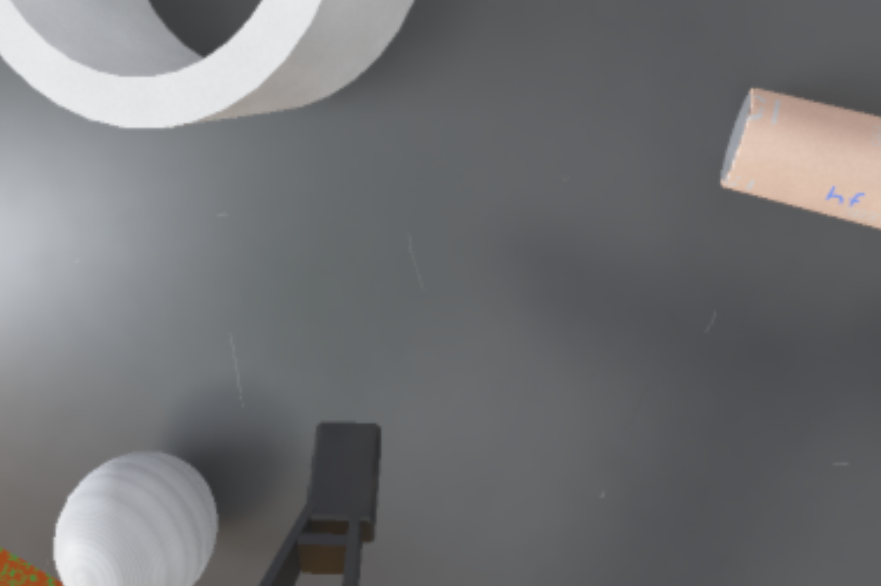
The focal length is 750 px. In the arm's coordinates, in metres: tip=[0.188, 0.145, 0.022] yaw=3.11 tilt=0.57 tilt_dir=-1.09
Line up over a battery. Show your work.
Battery: at (877, 173)
Where the gripper would land: (683, 330)
Error right in the image ≈ 0.030 m
Error up in the image ≈ 0.043 m
Image right, in the arm's axes = (cos(yaw), sin(yaw)) = (cos(3.11), sin(3.11)) = (-1.000, 0.032)
Image up, in the arm's axes = (-sin(yaw), cos(yaw)) = (-0.032, -1.000)
Move = error right × image right + error up × image up = 0.030 × (-1.000, 0.032) + 0.043 × (-0.032, -1.000) = (-0.031, -0.042) m
Target = tip + move = (0.188, 0.145) + (-0.031, -0.042) = (0.157, 0.103) m
Distance to move = √((-0.031)² + (-0.042)²) = 0.052 m
Lined up already (within 0.02 m)? 0.052 ≥ 0.02, so no
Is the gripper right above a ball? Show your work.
Ball: at (135, 536)
Where the gripper would land: (683, 330)
Error right in the image ≈ -0.129 m
Error up in the image ≈ -0.061 m
Image right, in the arm's axes = (cos(yaw), sin(yaw)) = (cos(3.11), sin(3.11)) = (-1.000, 0.032)
Image up, in the arm's axes = (-sin(yaw), cos(yaw)) = (-0.032, -1.000)
Move = error right × image right + error up × image up = -0.129 × (-1.000, 0.032) + (-0.061) × (-0.032, -1.000) = (0.131, 0.057) m
Target = tip + move = (0.188, 0.145) + (0.131, 0.057) = (0.319, 0.202) m
Distance to move = √(0.131² + 0.057²) = 0.143 m
Lined up (within 0.02 m)? 0.143 ≥ 0.02, so no
